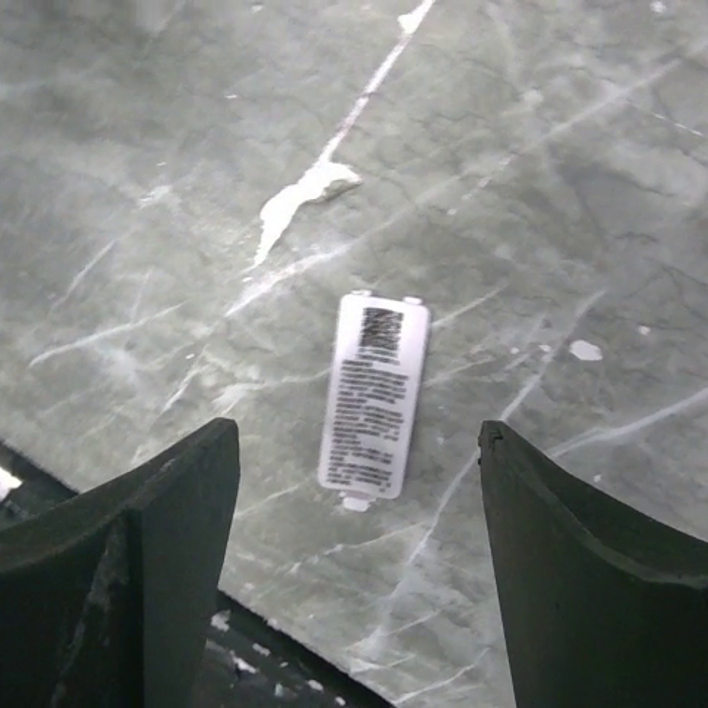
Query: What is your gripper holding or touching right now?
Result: Your gripper isn't holding anything; its jaws are open and empty.
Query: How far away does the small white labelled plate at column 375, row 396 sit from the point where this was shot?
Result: 18.1 cm
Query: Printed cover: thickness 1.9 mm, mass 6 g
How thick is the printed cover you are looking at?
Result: The printed cover is 1.9 mm thick.
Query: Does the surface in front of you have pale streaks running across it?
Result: Yes, pale streaks run across the grey surface.
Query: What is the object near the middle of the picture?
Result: A white rectangular cover with printed text
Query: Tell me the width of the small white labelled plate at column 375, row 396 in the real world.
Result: 2.6 cm
